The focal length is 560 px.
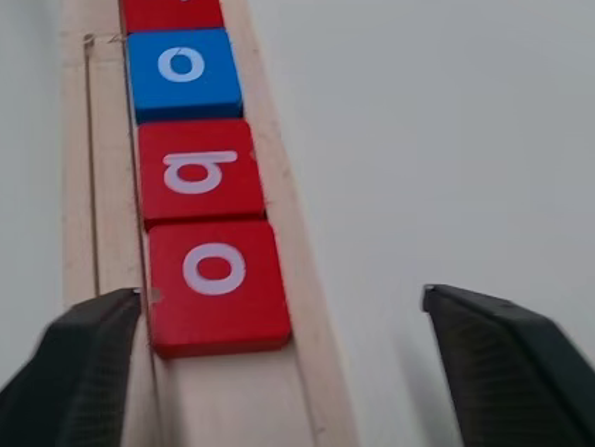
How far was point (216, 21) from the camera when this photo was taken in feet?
0.526

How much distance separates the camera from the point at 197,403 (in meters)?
0.112

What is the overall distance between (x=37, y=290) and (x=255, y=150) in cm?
6.6

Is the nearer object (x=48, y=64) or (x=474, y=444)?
(x=474, y=444)

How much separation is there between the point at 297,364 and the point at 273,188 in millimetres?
47

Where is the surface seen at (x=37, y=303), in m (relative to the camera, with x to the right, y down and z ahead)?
(-0.062, 0.019, 0.125)

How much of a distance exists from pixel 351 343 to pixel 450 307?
0.129ft

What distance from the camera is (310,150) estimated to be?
0.165 m

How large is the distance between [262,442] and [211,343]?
0.022 m

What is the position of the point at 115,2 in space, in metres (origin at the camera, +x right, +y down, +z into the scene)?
(-0.057, -0.069, 0.172)

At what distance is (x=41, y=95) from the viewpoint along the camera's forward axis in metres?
0.158

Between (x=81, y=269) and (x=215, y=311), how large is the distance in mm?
36

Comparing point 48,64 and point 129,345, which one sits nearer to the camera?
point 129,345

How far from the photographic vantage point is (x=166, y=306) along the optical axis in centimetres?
11.3

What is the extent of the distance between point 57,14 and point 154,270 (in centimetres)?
10.9

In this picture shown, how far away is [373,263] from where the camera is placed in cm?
14.7

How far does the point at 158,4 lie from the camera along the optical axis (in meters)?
0.161

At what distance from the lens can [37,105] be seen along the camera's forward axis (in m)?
0.156

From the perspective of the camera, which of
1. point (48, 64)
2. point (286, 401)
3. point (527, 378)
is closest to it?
point (527, 378)

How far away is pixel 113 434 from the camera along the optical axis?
7.9 cm

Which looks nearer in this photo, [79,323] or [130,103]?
[79,323]

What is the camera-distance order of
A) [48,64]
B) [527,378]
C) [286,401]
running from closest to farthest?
1. [527,378]
2. [286,401]
3. [48,64]

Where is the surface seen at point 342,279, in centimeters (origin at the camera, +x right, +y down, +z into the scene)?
(1.1, 1.4, 14.3)
